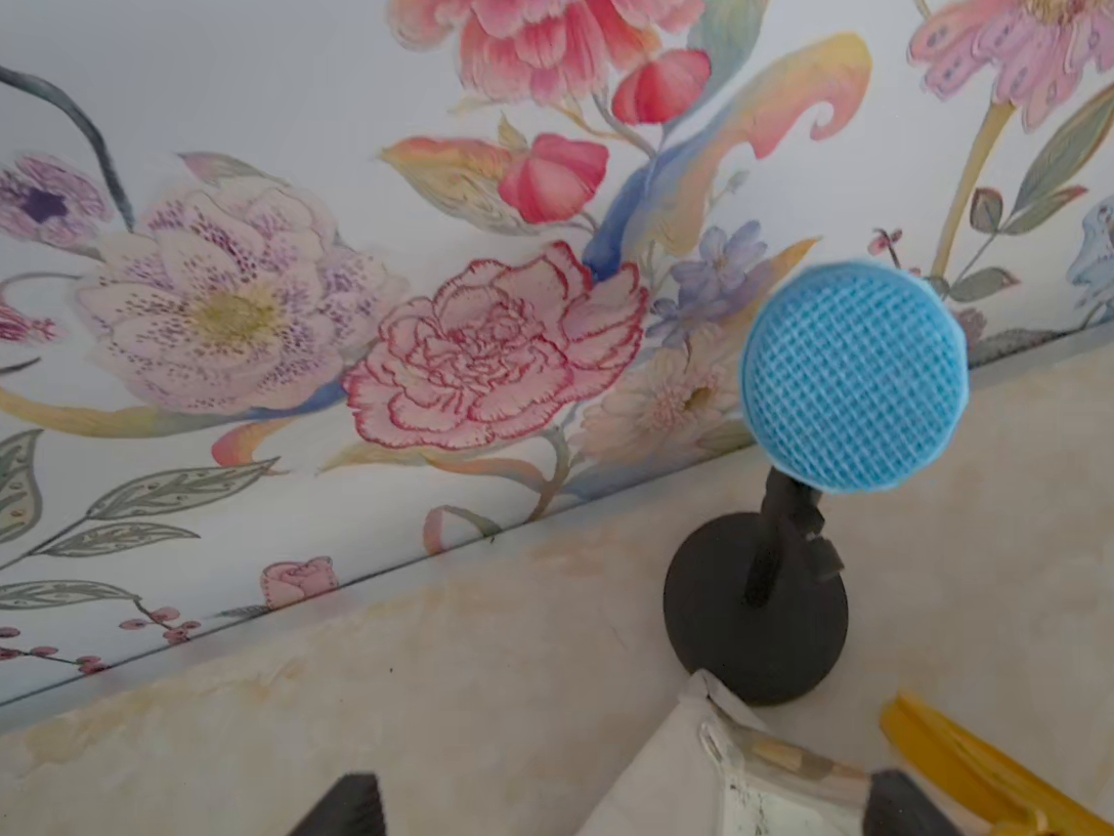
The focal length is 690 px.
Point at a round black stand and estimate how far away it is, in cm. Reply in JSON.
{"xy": [769, 652], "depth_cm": 40.0}
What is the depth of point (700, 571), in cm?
42.6
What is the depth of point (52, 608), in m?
0.379
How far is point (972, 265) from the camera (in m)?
0.415
